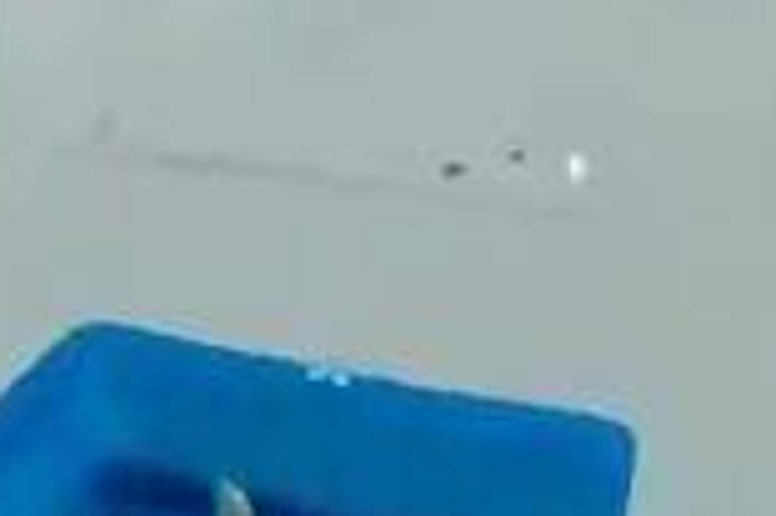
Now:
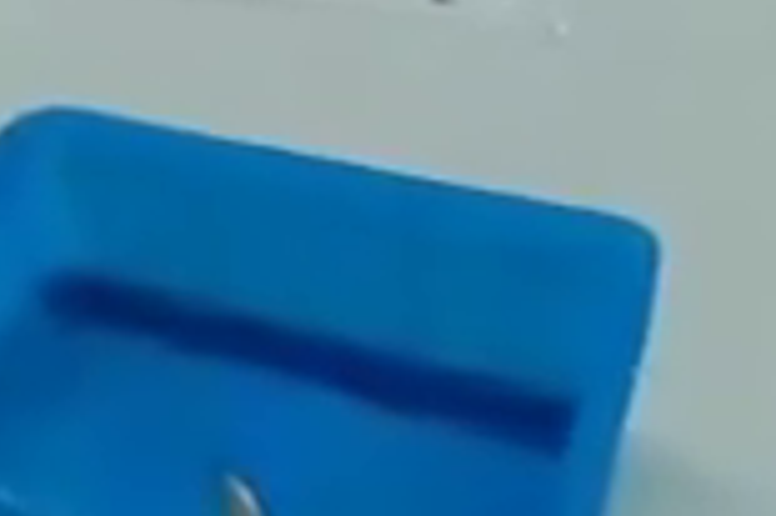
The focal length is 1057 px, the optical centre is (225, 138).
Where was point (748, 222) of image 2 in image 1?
[737, 384]
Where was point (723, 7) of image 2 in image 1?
[721, 157]
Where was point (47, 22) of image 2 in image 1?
[83, 202]
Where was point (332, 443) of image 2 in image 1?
out of view
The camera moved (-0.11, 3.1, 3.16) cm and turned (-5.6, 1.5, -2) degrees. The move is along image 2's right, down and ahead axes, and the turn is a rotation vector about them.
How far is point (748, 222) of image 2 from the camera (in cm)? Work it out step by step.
In image 1: (737, 384)
Lens distortion: too large to triangulate
Estimated depth ≈ 30.5 cm
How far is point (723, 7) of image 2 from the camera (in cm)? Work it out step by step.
In image 1: (721, 157)
Lens distortion: too large to triangulate
Estimated depth ≈ 44.3 cm
